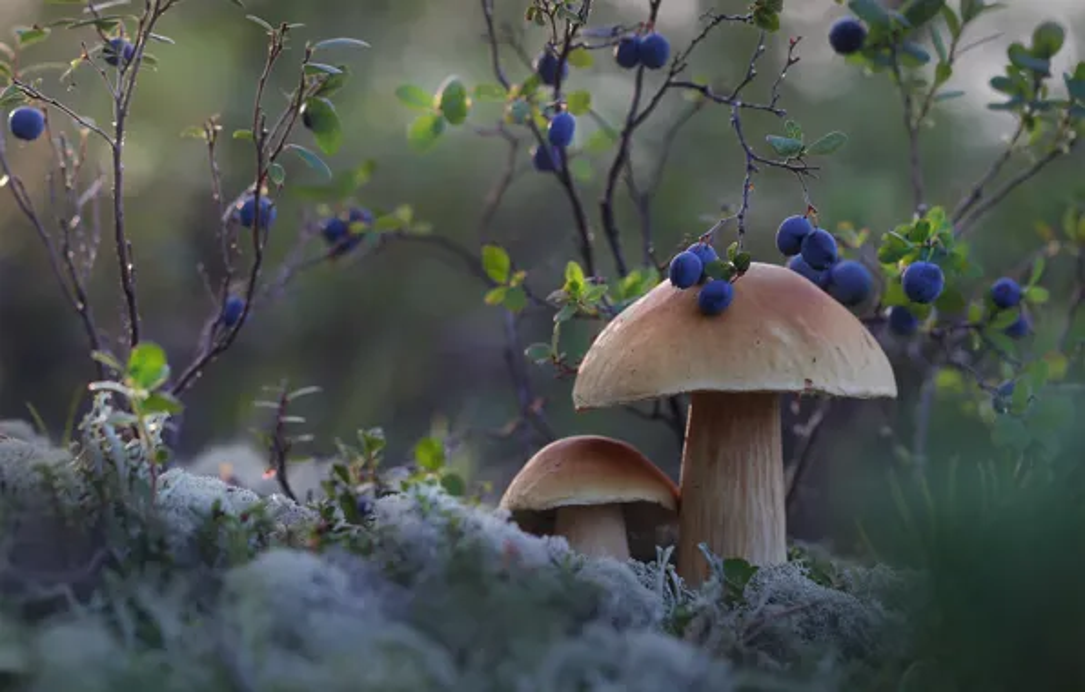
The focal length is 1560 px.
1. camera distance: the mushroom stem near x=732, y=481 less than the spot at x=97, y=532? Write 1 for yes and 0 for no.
0
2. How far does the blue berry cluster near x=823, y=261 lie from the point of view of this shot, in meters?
About 0.39 meters.
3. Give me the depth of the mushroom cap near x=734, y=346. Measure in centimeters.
About 37 centimeters.
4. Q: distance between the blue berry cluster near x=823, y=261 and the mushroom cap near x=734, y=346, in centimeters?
About 4 centimeters.
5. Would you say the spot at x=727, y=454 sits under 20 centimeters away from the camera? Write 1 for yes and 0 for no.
0
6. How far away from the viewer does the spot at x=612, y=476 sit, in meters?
About 0.40 meters.
